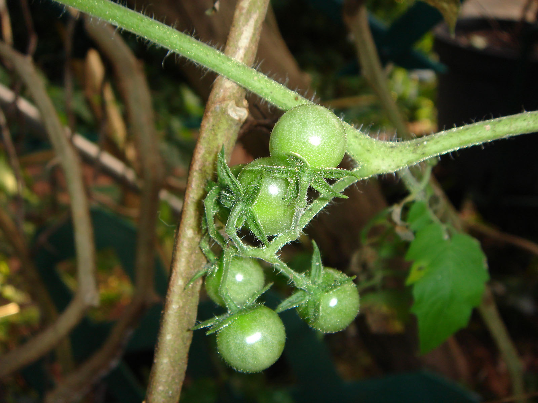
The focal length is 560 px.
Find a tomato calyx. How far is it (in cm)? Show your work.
Position in the image: (225, 319)
Endpoints: (191, 330), (262, 303)
Size in pixels = √((262 - 191)² + (330 - 303)²) = 76 px
Physical size ≈ 2.0 cm
Depth = focal length · physical size / size in pixels = 560 · 2.0 / 76 = 14.7 cm
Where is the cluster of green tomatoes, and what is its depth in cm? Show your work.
Position in the image: (273, 229)
Endpoints: (249, 370), (298, 106)
Size in pixels = √((298 - 249)² + (370 - 106)²) = 269 px
Physical size ≈ 6.6 cm
Depth = focal length · physical size / size in pixels = 560 · 6.6 / 269 = 13.7 cm
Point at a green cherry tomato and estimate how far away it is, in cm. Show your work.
Position in the image: (269, 198)
Endpoints: (254, 161), (282, 232)
Size in pixels = √((282 - 254)² + (232 - 161)²) = 76 px
Physical size ≈ 1.8 cm
Depth = focal length · physical size / size in pixels = 560 · 1.8 / 76 = 13.3 cm
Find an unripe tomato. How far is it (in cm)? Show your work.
Position in the image: (309, 136)
Endpoints: (271, 131), (345, 141)
Size in pixels = √((345 - 271)² + (141 - 131)²) = 75 px
Physical size ≈ 1.6 cm
Depth = focal length · physical size / size in pixels = 560 · 1.6 / 75 = 11.9 cm
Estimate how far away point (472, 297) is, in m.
0.197
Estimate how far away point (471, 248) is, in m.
0.200
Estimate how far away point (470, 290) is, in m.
0.198
